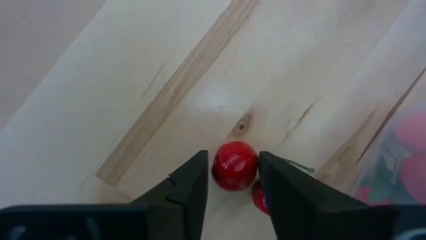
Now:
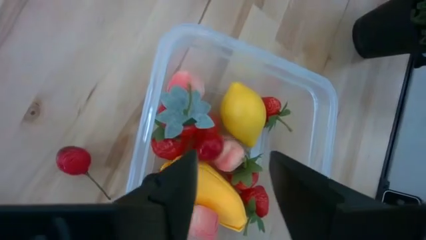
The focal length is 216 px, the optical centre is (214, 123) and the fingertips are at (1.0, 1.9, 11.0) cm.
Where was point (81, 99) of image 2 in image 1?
[293, 118]
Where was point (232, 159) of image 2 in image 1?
out of view
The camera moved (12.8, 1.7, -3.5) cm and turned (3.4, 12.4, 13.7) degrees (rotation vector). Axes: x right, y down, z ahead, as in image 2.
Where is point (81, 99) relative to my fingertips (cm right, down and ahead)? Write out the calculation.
Match in image 1: (293, 118)
Lens distortion: small
Corrected for the turn = (293, 118) rotated by (-3.4, -12.4, -13.7) degrees = (242, 118)
Parallax in x = 242 - 81 = 161 px
Pixels from centre = 242 - 214 = 28 px
Depth = (focal length · move right - pixels from centre · move ahead) / parallax = (216 · 12.8 - 28 · (-3.5)) / 161 = (2764.8 - (-98)) / 161 = 2862.8 / 161 = 17.8 cm
Right of the camera = (x - centre x) · depth / focal length = (81 - 214) · 17.8 / 216 = -11.0 cm
Down from the camera = (y - centre y) · depth / focal length = (99 - 123) · 17.8 / 216 = -2.0 cm
Offset = (right, down, depth) - fingertips = (-11.0, -2.0, 17.8) - (1.0, 1.9, 11.0) = (-12.0, -3.9, 6.8) cm
Between the fingers? no
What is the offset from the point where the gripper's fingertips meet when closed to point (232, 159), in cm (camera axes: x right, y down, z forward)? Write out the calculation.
Match in image 1: out of view, so can't triangulate
Depth by eye ≈ 19.5 cm
Right of the camera = (x - centre x) · depth / focal length = (232 - 214) · 19.5 / 216 = 1.6 cm
Down from the camera = (y - centre y) · depth / focal length = (159 - 123) · 19.5 / 216 = 3.2 cm
Offset = (right, down, depth) - fingertips = (1.6, 3.2, 19.5) - (1.0, 1.9, 11.0) = (0.6, 1.3, 8.5) cm
Between the fingers? no
